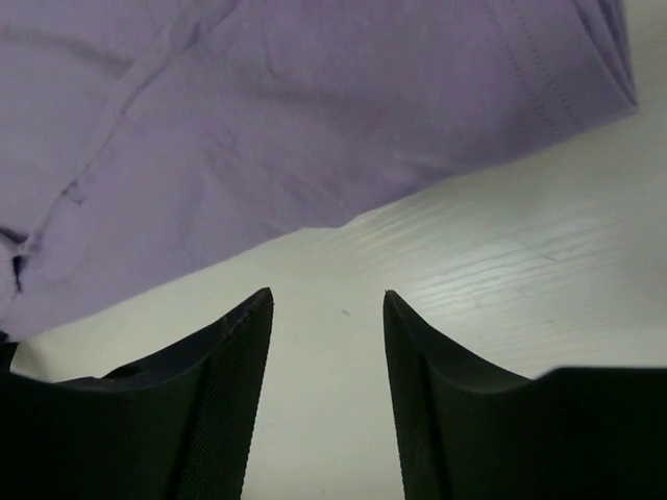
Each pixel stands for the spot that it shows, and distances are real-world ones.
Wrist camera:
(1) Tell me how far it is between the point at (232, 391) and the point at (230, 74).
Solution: 14.8 cm.
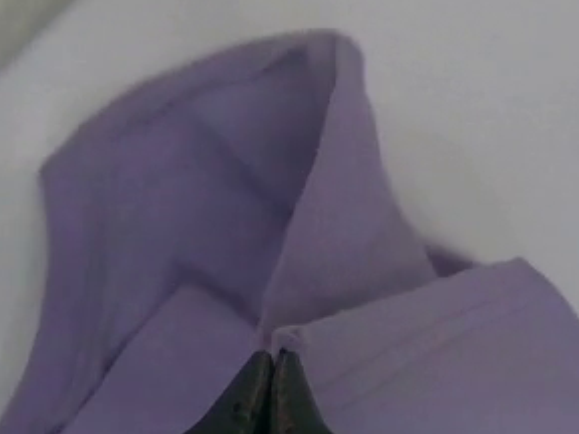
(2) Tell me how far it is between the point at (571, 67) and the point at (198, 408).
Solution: 26.1 cm.
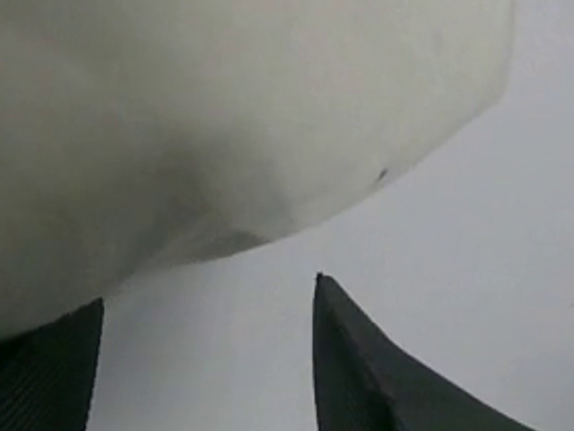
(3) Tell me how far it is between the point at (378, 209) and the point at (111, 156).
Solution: 10.4 cm.
